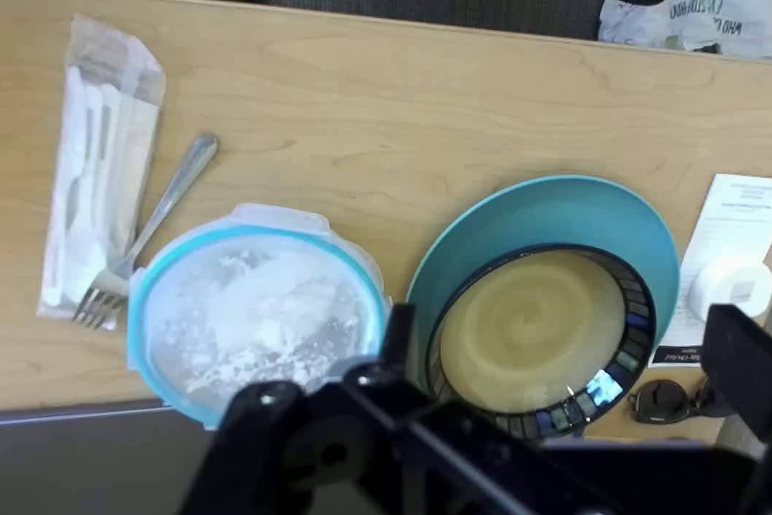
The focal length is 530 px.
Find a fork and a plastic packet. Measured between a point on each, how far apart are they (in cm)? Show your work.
Fork: at (107, 293), depth ≈ 38.9 cm
Plastic packet: at (114, 73), depth ≈ 34.0 cm
Difference in the image plane ≈ 14.7 cm
Depth difference = 38.9 − 34.0 = 4.9 cm
Distance = √(difference in the image plane² + depth difference²) = √(14.7² + 4.9²) = 15.5 cm
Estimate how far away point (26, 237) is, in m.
0.37
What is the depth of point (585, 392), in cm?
50.2
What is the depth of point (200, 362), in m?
0.36
